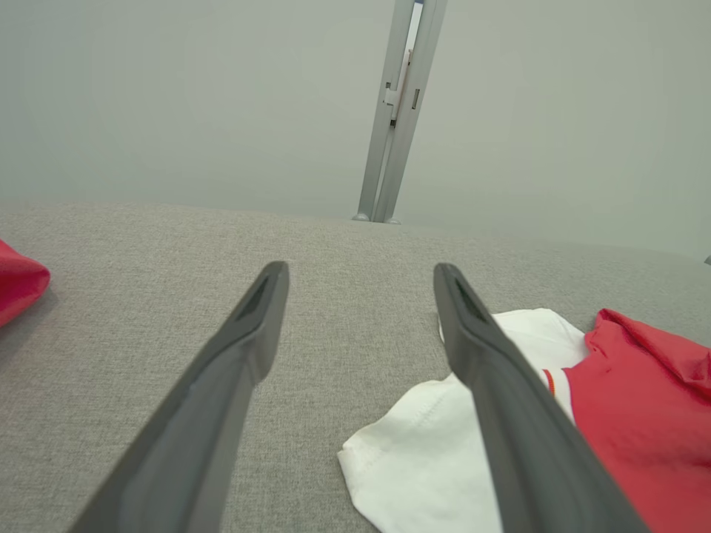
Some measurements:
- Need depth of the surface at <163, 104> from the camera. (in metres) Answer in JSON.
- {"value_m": 0.621}
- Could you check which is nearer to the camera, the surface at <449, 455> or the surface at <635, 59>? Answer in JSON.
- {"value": "surface at <449, 455>"}
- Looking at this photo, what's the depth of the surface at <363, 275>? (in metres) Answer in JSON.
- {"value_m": 0.342}
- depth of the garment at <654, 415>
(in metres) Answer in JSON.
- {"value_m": 0.215}
